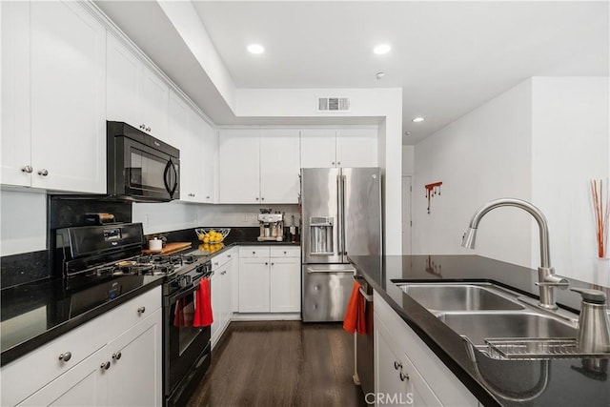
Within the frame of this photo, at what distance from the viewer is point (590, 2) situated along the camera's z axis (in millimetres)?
2049

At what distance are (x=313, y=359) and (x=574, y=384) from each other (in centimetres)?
233

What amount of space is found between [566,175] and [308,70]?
2839 millimetres

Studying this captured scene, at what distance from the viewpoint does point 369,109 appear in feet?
11.6

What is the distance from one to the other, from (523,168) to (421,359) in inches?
122

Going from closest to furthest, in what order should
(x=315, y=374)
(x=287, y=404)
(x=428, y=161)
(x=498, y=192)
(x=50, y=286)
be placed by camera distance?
(x=50, y=286) < (x=287, y=404) < (x=315, y=374) < (x=498, y=192) < (x=428, y=161)

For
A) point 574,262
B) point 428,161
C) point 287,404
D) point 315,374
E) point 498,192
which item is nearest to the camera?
point 287,404

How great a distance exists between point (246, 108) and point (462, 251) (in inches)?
144

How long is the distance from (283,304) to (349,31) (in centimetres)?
289

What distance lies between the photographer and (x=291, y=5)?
6.82 ft

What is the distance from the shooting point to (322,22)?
226 centimetres

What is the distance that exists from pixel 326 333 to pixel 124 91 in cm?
283

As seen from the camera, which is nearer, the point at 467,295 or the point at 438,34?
the point at 467,295

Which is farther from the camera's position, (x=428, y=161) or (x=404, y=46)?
(x=428, y=161)

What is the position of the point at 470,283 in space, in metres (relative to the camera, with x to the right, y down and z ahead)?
(0.85, 0.41, 1.57)

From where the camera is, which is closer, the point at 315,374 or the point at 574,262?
the point at 315,374

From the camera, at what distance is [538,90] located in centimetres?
314

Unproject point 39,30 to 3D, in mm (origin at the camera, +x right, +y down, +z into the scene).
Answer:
(-1120, -728, 1294)

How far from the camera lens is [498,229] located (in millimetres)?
3652

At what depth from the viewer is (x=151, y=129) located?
2246mm

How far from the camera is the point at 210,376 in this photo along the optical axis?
239cm

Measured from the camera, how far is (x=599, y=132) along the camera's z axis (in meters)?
3.12

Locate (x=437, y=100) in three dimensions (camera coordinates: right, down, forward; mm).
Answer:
(1689, -1307, 3895)
